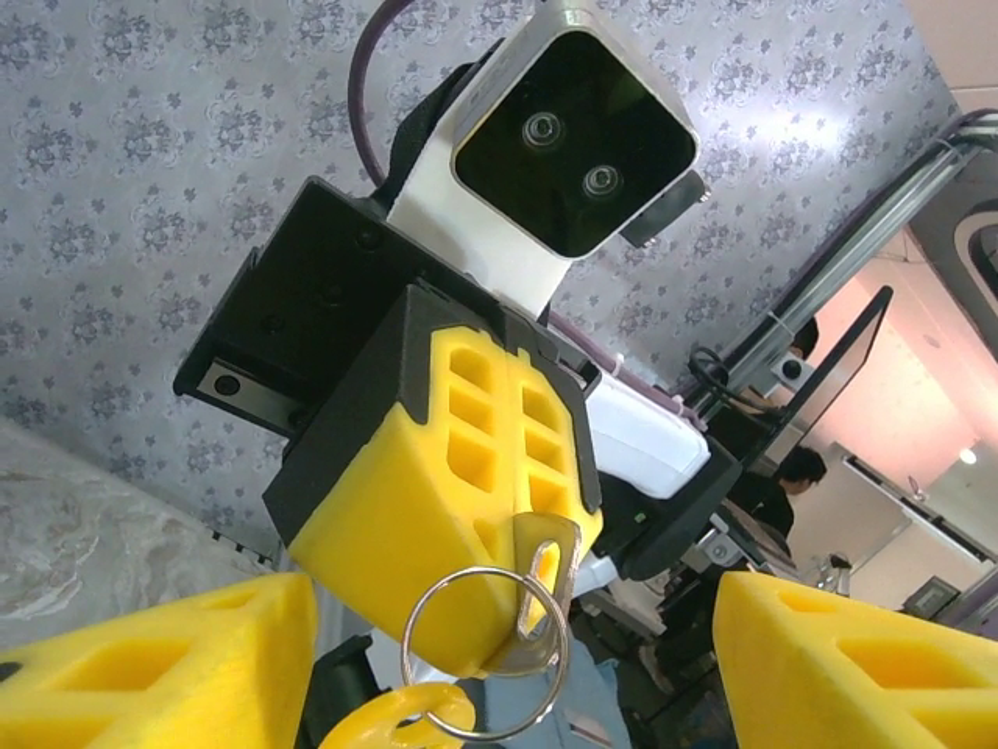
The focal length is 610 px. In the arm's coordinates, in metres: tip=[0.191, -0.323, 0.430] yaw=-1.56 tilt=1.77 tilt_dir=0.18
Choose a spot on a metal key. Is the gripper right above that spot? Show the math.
Metal key: pixel (543, 543)
Spot straight below the gripper: (515, 605)
Offset right in the image ~ -0.002 m
Offset up in the image ~ 0.005 m
Image right, in the arm's axes = (cos(yaw), sin(yaw)) = (cos(-1.56), sin(-1.56)) = (0.011, -1.000)
Image up, in the arm's axes = (-sin(yaw), cos(yaw)) = (1.000, 0.011)
Move = offset right * image right + offset up * image up = -0.002 * (0.011, -1.000) + 0.005 * (1.000, 0.011) = (0.005, 0.002) m
Goal = tip + move = (0.191, -0.323) + (0.005, 0.002) = (0.196, -0.321) m
Distance to move = sqrt(0.005**2 + 0.002**2) = 0.005 m
Lined up (within 0.02 m)? 0.005 < 0.02, so yes
